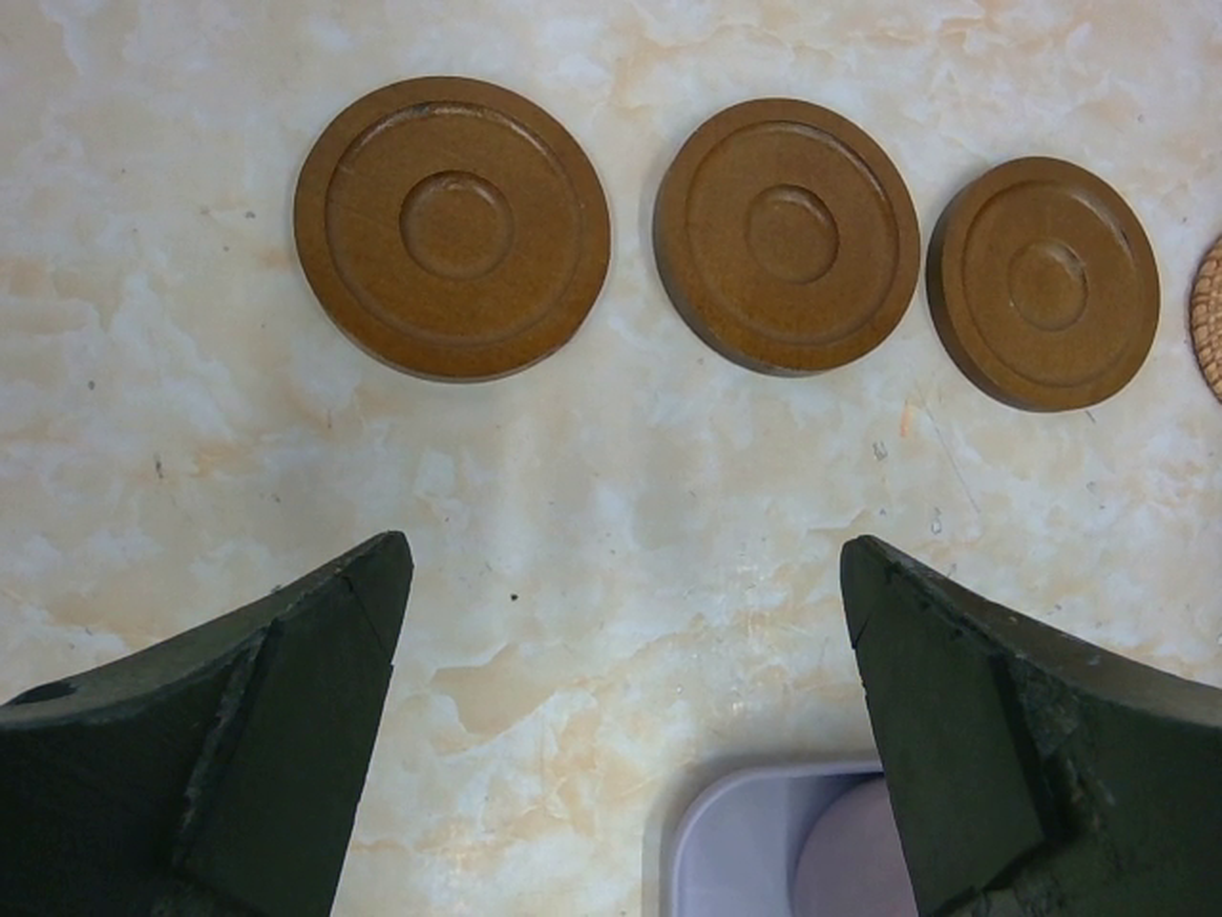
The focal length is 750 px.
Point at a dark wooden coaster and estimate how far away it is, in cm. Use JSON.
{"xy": [1041, 276], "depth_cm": 31.8}
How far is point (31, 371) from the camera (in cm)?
23.9
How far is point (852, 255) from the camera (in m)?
0.30
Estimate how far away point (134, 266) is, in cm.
24.8
